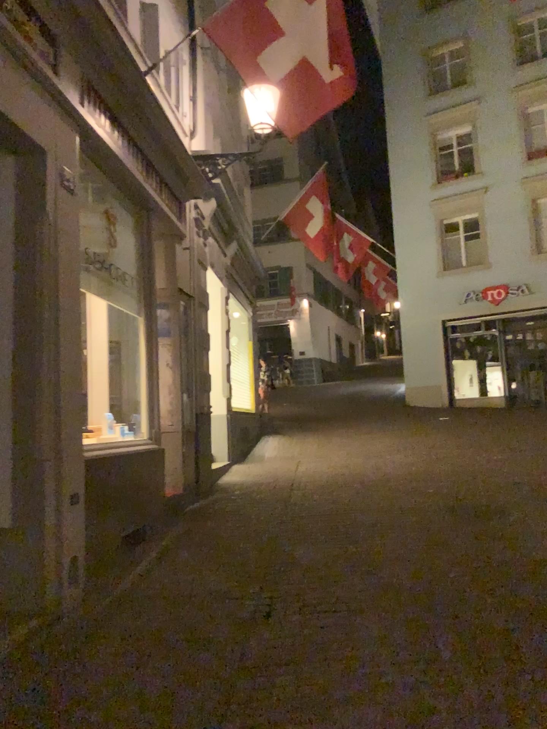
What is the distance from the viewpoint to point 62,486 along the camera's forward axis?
12.9 feet

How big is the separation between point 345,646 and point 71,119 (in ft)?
12.7

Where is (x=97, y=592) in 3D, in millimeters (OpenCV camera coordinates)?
(-1200, 1613, 4145)

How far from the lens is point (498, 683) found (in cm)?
287

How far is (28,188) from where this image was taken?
407cm

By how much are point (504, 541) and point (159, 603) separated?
9.03 feet

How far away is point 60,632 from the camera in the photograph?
3.53 meters

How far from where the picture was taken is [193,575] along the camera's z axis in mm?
4484

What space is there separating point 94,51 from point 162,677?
4197mm

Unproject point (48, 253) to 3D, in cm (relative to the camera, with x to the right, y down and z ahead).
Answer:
(-149, -69, 404)

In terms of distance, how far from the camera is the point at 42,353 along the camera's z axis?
3975 mm

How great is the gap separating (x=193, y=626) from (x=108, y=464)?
1.56 m

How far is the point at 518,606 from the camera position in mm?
3678

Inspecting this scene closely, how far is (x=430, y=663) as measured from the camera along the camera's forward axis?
10.0 ft

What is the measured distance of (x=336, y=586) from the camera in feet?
13.6

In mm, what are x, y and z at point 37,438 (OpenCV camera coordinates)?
(-1512, 527, 3896)
